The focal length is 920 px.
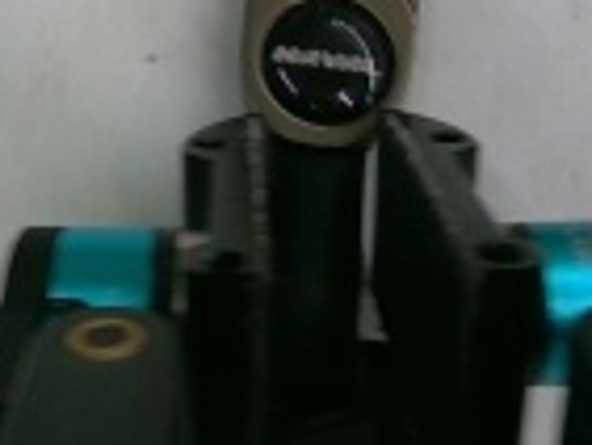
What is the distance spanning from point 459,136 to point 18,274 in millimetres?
44

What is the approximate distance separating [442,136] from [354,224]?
1.2 centimetres

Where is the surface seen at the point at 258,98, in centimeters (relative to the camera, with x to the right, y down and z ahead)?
(-0.4, -1.3, 9.2)

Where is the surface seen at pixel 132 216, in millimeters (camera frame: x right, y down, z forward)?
(-20, -1, 109)

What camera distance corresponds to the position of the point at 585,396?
0.070 meters

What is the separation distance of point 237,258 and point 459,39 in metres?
0.055

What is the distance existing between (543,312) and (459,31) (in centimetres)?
5.3

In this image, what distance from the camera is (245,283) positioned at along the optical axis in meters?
0.074

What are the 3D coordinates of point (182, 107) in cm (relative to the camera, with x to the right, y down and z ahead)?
(-1.4, -1.4, 11.3)

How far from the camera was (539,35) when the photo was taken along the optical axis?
0.386 feet

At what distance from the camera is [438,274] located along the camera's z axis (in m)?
0.078

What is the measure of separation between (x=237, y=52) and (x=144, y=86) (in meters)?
0.012

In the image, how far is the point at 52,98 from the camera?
0.111 m

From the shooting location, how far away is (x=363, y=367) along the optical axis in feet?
0.297

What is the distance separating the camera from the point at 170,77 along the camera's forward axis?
0.113 metres

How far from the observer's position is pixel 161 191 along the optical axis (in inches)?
4.35

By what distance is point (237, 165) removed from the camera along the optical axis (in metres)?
0.086

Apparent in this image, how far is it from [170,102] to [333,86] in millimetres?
29
